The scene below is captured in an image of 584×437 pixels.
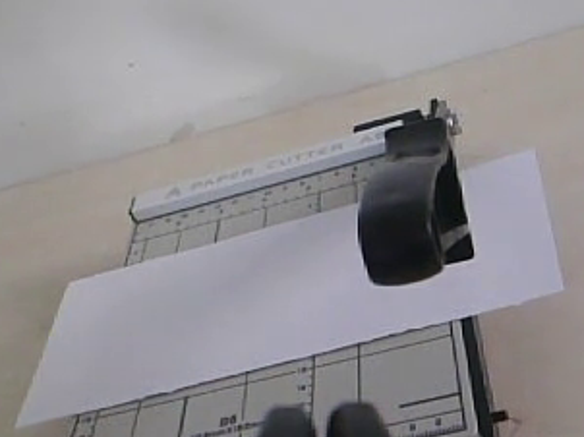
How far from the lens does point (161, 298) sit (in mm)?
477

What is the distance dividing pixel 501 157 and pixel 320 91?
0.20 metres

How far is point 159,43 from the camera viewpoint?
0.65 meters

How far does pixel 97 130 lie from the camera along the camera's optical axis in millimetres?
699

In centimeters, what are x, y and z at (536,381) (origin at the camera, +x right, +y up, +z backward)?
(10.3, -6.9, -39.8)

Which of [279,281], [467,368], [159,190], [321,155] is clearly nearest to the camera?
[467,368]

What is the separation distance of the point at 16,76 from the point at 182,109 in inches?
4.59

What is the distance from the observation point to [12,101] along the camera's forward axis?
689 mm

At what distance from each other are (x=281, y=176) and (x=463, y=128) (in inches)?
4.92

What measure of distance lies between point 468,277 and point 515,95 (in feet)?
0.70

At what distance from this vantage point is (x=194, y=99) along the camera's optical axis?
0.68 m

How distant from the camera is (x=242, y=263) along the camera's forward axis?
477mm

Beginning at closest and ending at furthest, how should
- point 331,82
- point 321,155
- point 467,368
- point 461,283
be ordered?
1. point 467,368
2. point 461,283
3. point 321,155
4. point 331,82

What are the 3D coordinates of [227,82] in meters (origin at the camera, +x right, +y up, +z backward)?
(-0.045, 0.095, -0.668)

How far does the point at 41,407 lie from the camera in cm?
44.0

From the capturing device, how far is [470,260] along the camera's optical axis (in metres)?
0.42

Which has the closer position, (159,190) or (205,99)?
(159,190)

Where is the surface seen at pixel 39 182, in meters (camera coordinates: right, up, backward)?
(-0.189, 0.027, -0.723)

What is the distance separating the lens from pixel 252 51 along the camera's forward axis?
652mm

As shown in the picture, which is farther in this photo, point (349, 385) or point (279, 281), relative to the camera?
point (279, 281)

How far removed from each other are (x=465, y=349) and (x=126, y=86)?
1.256ft

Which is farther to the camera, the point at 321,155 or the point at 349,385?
the point at 321,155

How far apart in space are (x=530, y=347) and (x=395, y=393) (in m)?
0.08
